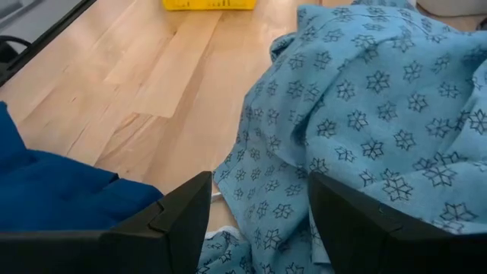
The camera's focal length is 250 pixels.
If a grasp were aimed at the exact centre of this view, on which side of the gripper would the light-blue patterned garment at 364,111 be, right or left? Right.
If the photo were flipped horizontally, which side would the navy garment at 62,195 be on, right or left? Right.
